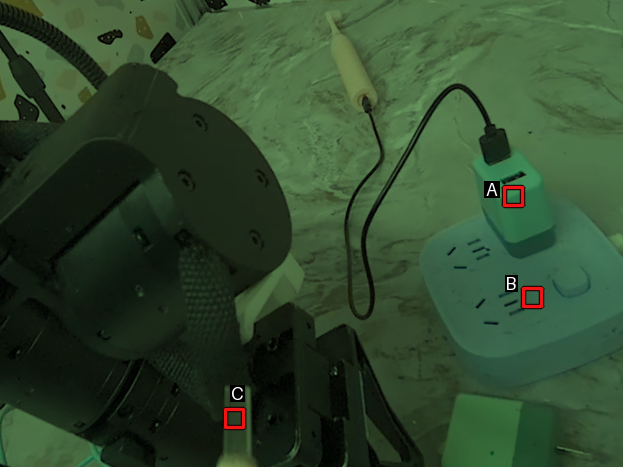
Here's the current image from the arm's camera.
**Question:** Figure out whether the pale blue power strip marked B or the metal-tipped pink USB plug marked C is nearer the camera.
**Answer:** the metal-tipped pink USB plug

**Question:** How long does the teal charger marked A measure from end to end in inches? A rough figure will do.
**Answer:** ~2 inches

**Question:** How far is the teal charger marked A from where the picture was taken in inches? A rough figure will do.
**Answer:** ~12 inches

